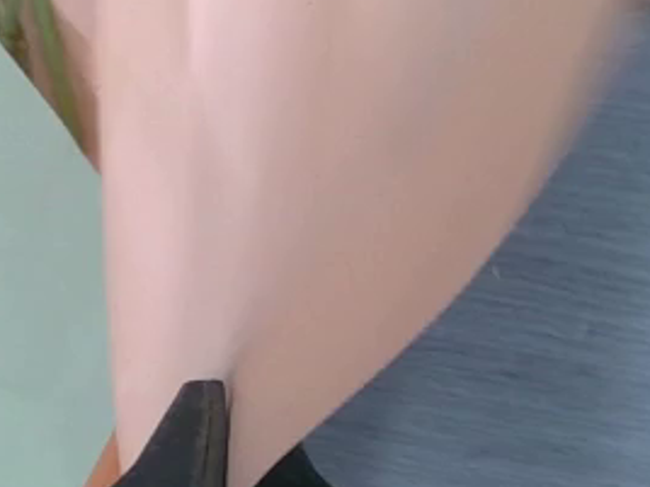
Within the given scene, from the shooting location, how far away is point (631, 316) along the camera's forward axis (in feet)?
1.026

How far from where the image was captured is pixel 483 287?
1.041 ft

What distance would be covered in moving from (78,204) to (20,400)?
0.062m

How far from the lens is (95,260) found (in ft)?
0.962

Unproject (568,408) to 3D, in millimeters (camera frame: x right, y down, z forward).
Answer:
(71, 49, 314)

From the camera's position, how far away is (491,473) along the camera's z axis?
316mm

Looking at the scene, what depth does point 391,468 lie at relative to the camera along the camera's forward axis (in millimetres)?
319

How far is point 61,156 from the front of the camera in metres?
0.285

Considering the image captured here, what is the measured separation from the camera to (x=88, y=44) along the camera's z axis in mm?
325

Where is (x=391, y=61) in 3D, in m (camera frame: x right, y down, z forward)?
(0.015, -0.041, 0.244)

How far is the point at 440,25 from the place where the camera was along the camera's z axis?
25.6 centimetres

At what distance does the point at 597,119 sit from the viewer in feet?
1.033

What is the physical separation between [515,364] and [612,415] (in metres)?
0.031

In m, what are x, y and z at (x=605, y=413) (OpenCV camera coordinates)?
(0.081, 0.050, 0.313)
